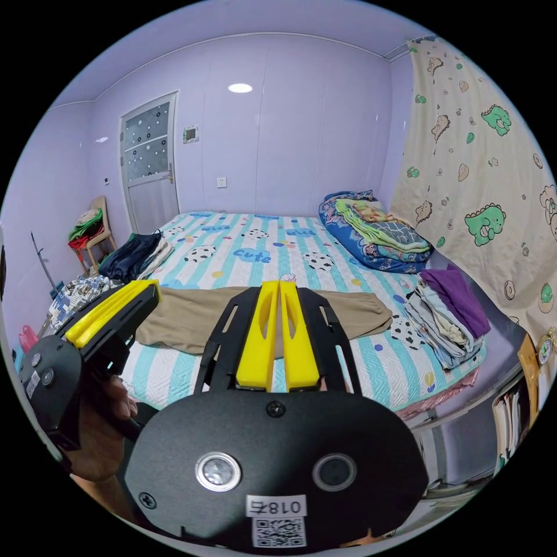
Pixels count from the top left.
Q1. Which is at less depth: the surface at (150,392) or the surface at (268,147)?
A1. The surface at (150,392)

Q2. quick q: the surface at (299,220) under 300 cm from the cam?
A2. Yes

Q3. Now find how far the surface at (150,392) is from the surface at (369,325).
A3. 74.4 cm

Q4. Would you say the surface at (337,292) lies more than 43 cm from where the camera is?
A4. Yes

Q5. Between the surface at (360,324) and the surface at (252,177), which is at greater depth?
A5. The surface at (252,177)

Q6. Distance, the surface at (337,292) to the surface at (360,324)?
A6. 18.9 cm

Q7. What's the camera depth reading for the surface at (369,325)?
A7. 54.3 cm

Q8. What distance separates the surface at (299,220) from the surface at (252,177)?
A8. 62.7 cm

